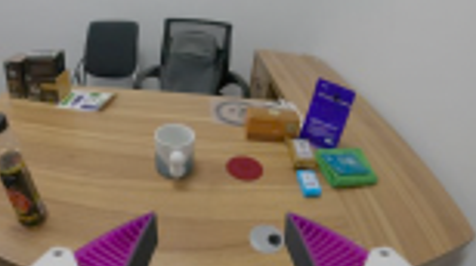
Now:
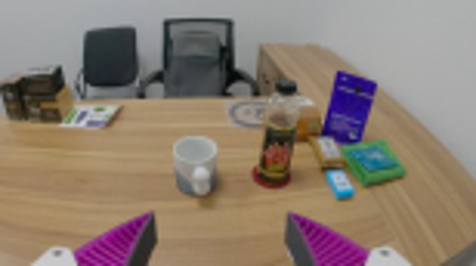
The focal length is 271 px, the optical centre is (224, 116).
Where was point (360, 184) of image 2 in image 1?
[328, 185]
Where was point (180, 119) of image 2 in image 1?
[168, 110]
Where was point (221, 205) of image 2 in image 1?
[193, 189]
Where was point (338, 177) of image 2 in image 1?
[307, 177]
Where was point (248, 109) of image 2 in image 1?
[233, 108]
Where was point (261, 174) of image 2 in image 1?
[234, 166]
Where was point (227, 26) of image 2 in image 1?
[226, 29]
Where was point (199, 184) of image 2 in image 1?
[174, 166]
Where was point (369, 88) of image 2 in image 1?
[347, 96]
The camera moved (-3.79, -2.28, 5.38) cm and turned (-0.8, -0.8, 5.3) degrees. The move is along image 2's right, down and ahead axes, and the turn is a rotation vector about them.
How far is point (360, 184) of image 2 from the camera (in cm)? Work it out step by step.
Match in image 1: (328, 185)
Lens distortion: too large to triangulate
Depth ≈ 58.2 cm
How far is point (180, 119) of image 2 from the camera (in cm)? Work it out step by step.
Match in image 1: (168, 110)
Lens distortion: small
Corrected for the turn = (168, 110) rotated by (0.8, 0.8, -5.3) degrees = (171, 111)
Shift in x = 171 - 180 = -9 px, too small to triangulate
Depth ≈ 81.8 cm
